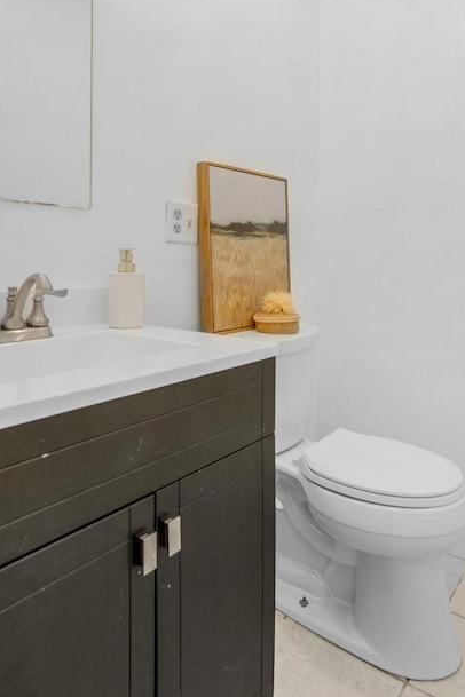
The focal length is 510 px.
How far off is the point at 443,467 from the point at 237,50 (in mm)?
1422

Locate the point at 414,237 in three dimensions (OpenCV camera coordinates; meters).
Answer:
(0.68, -0.42, 1.82)

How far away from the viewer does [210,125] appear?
1492 millimetres

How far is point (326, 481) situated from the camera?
1384 mm

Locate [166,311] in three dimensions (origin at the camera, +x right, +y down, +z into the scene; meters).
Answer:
(-0.18, -0.11, 1.44)

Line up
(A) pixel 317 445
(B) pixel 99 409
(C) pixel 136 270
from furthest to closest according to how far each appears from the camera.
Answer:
1. (A) pixel 317 445
2. (C) pixel 136 270
3. (B) pixel 99 409

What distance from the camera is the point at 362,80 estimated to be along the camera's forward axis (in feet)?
6.04

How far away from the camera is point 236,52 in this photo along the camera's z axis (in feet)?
5.10

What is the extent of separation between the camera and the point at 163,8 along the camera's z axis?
4.25 ft

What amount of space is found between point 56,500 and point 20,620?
13 centimetres

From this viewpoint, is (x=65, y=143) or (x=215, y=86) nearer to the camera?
(x=65, y=143)

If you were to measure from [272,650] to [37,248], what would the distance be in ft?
3.12

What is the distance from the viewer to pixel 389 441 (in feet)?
5.09

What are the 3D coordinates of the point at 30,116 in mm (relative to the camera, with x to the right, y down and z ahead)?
(-447, -516, 1071)

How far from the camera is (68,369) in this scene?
1041 mm

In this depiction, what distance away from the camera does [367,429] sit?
6.71ft

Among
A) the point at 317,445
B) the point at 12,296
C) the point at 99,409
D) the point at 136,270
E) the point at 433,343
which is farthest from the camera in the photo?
the point at 433,343

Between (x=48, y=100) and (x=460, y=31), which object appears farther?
(x=460, y=31)

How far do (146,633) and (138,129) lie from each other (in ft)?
3.61

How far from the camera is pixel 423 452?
58.3 inches

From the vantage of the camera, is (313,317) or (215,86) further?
(313,317)

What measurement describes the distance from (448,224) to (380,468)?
911 mm

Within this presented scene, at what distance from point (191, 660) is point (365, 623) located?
29.2 inches
